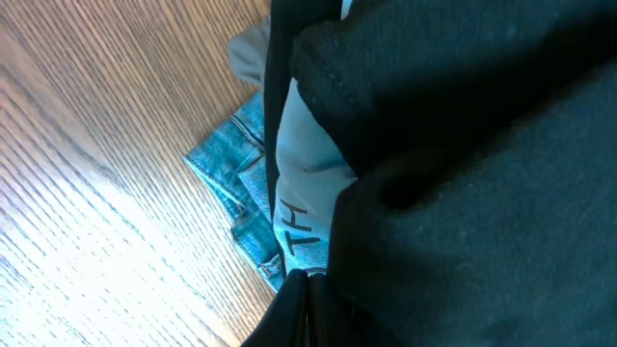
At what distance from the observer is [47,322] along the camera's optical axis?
0.208 m

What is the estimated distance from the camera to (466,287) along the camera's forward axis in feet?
0.217

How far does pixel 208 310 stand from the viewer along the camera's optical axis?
0.753 ft

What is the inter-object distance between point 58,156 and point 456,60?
0.220m

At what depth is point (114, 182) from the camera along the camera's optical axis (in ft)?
0.648

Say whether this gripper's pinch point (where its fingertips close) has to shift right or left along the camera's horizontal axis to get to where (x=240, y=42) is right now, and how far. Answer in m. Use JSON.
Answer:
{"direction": "left", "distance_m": 0.035}

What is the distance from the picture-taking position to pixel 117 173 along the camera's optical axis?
0.646ft

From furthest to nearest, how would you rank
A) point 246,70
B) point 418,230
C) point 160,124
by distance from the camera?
1. point 160,124
2. point 246,70
3. point 418,230

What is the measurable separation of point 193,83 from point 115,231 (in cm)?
11.0

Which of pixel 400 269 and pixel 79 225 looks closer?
pixel 400 269

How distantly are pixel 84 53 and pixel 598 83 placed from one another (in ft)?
0.753

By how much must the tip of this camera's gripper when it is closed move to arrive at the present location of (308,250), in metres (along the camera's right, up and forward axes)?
(0.001, 0.003, 0.032)

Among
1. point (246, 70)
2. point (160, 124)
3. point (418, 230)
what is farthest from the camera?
point (160, 124)

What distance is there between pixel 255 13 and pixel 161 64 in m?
0.066

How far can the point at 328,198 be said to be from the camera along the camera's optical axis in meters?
0.111

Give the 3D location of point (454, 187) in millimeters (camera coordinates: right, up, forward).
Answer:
(29, -3, 62)

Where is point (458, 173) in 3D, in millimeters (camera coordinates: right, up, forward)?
(30, 0, 64)

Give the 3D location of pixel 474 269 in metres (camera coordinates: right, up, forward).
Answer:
(0.035, -0.020, 0.065)

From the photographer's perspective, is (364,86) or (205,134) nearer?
(364,86)

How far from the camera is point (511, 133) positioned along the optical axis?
64mm

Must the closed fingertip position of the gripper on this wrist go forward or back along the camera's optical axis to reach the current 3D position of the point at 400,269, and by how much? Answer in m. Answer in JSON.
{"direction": "back", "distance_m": 0.029}

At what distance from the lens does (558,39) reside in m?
0.083

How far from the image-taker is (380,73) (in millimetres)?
77

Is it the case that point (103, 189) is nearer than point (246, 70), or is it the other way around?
point (246, 70)

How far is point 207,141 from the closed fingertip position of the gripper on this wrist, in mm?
121

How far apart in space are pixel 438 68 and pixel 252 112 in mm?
133

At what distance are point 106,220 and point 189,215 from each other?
5.1 centimetres
